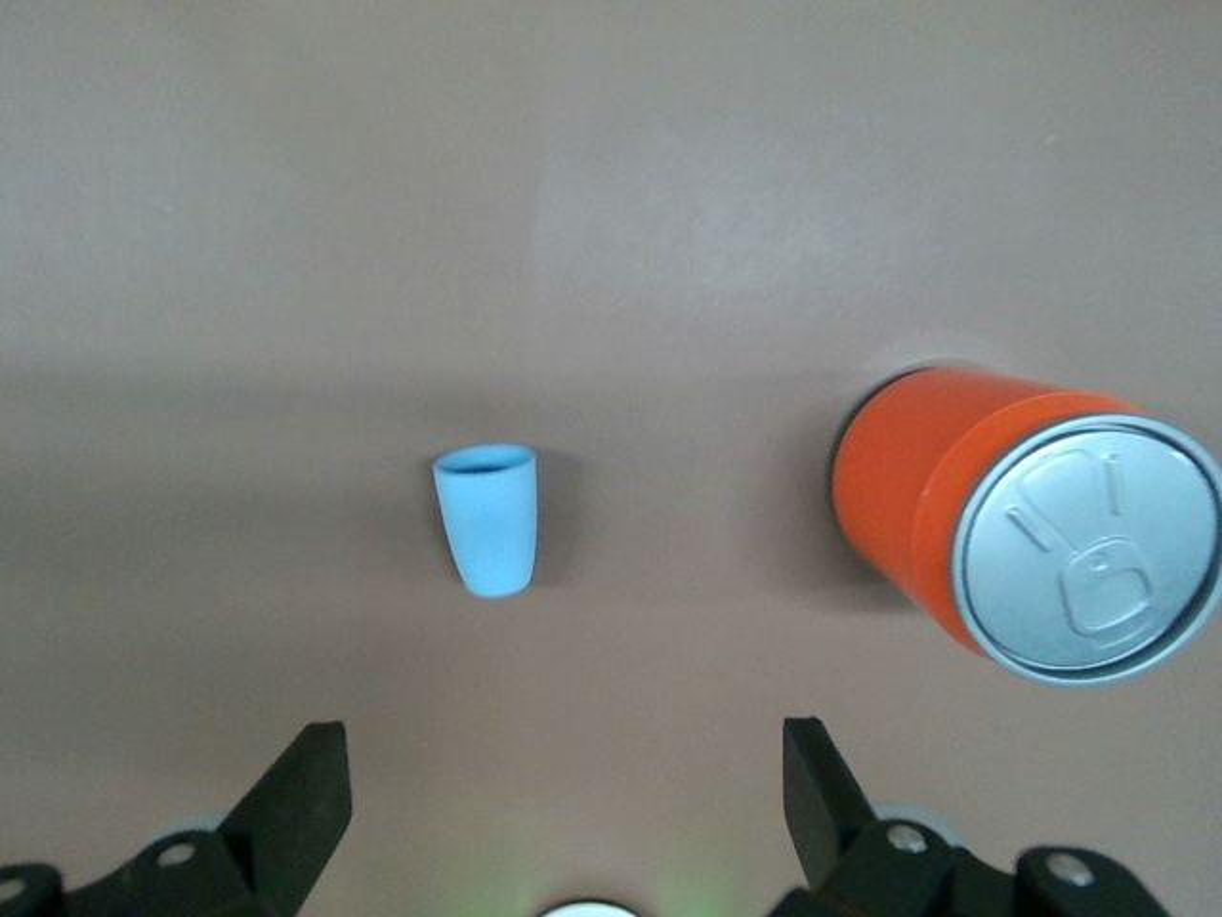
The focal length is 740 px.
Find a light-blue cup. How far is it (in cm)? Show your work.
Pixel: (485, 482)
Endpoints: (484, 446), (489, 597)
Size in pixels = √((489 - 484)² + (597 - 446)²) = 151 px
True size ≈ 12.3 cm
Distance from the camera = focal length · true size / size in pixels = 740 · 12.3 / 151 = 60.3 cm
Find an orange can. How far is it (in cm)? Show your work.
Pixel: (1045, 516)
Endpoints: (1000, 662), (1056, 387)
Size in pixels = √((1056 - 1000)² + (662 - 387)²) = 281 px
True size ≈ 17.3 cm
Distance from the camera = focal length · true size / size in pixels = 740 · 17.3 / 281 = 45.6 cm
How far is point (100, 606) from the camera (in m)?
0.638
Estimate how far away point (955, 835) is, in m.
0.704
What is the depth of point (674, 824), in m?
0.700
